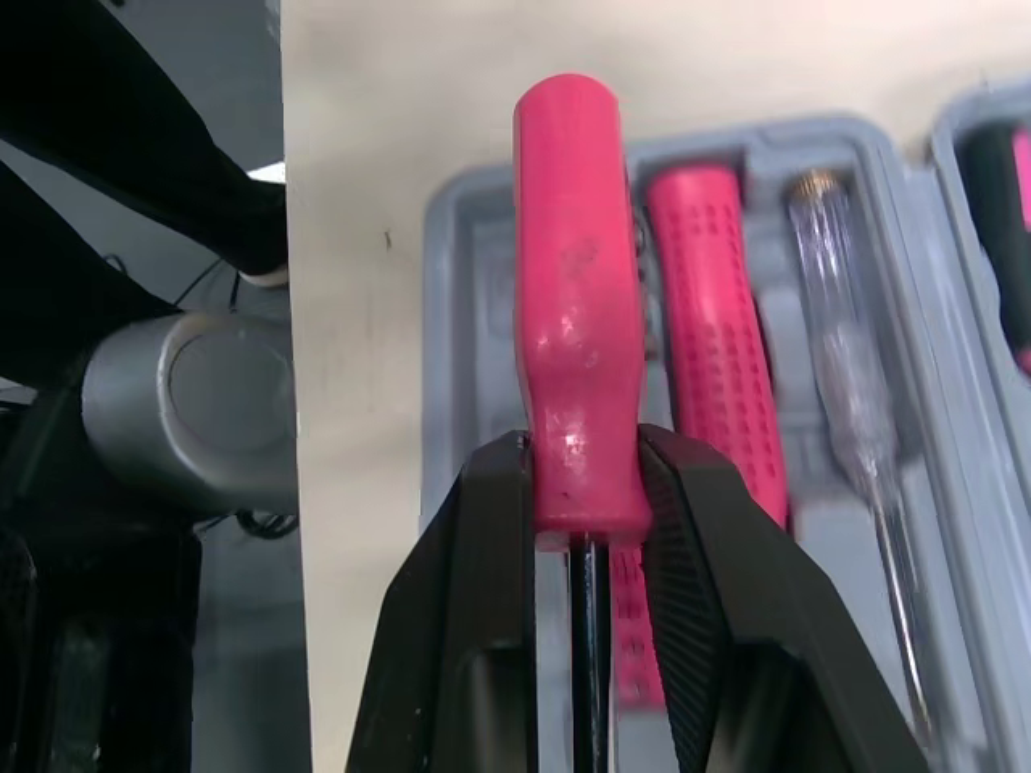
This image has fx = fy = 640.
The camera depth at the smooth pink handle seen at x=577, y=297 is four inches.
Going straight from the smooth pink handle seen at x=577, y=297 to the screwdriver seen at x=846, y=361 covers four inches.
